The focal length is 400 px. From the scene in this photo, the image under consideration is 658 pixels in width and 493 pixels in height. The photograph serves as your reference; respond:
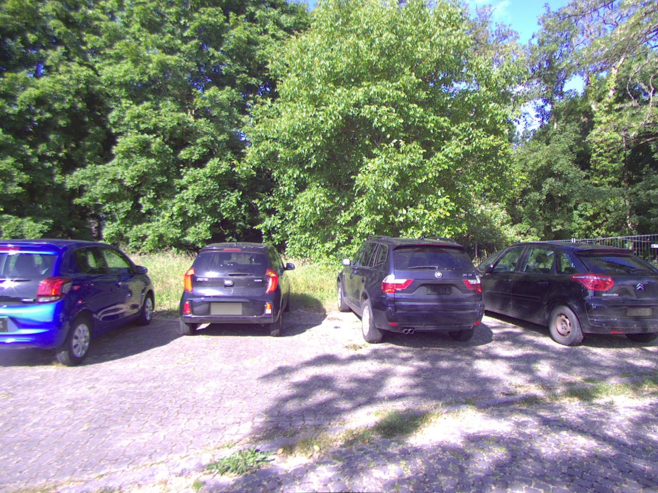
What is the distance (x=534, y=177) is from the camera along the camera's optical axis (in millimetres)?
30271

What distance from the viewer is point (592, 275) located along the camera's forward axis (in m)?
6.19

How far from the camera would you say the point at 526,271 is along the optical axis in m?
7.39

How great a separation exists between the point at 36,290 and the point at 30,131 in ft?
86.7

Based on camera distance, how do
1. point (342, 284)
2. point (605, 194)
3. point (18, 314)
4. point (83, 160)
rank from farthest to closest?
point (605, 194), point (83, 160), point (342, 284), point (18, 314)

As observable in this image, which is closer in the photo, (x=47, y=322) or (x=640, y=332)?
(x=47, y=322)

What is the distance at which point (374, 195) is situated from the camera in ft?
41.2

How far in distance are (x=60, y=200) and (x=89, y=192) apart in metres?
1.27

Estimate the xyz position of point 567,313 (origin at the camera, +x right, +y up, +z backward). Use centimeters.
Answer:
(385, -104, -638)

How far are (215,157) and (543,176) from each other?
805 inches

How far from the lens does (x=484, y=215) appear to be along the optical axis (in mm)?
24211

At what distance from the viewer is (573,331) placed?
6.32 metres

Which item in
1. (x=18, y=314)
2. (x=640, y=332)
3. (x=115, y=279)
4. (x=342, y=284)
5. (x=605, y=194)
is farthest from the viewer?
(x=605, y=194)

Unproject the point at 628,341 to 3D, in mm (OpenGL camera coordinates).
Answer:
(5097, -1552, -6674)

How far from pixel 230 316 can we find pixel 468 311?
11.7 feet

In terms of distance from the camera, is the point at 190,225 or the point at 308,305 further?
the point at 190,225

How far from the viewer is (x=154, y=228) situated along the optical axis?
17.3 metres

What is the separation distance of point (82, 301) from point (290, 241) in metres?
12.6

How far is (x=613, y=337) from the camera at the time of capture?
22.3 ft

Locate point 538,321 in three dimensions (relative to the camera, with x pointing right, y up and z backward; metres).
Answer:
(3.75, -1.30, -7.09)

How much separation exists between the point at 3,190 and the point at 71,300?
15.3 metres

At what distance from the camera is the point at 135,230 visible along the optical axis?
17760 mm

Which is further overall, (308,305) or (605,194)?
(605,194)
